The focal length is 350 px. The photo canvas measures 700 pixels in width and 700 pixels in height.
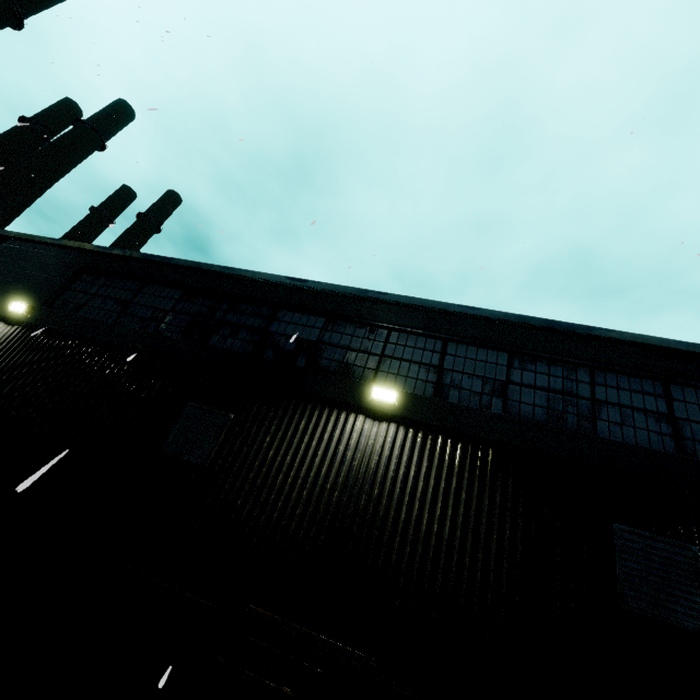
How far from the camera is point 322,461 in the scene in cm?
598

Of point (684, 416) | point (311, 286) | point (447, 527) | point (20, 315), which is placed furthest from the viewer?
point (20, 315)

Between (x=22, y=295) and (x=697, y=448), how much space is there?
15.0 m

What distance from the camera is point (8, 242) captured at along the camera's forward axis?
10.7 metres

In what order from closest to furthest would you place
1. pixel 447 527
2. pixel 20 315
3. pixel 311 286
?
pixel 447 527
pixel 311 286
pixel 20 315

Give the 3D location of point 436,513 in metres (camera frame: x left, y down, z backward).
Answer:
(-1.33, 2.50, -5.35)

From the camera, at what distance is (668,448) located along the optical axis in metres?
5.67

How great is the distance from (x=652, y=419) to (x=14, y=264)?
15742mm

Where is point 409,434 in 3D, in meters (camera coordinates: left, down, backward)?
(-1.04, 1.47, -6.08)

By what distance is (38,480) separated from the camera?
630cm

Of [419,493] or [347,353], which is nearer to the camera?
[419,493]

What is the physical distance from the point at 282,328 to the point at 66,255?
7.30 meters

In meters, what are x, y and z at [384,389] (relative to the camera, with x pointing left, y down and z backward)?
(-0.63, 0.73, -6.41)

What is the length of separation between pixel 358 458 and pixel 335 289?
3.88 m

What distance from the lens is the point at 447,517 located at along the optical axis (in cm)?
530

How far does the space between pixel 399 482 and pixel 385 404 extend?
1397 mm

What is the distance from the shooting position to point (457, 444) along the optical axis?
5902mm

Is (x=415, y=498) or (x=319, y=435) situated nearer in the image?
(x=415, y=498)

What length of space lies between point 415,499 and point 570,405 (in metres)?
3.29

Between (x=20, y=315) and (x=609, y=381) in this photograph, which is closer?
(x=609, y=381)

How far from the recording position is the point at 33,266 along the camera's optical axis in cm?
989

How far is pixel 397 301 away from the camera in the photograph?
765cm

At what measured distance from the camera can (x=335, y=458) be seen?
19.6ft
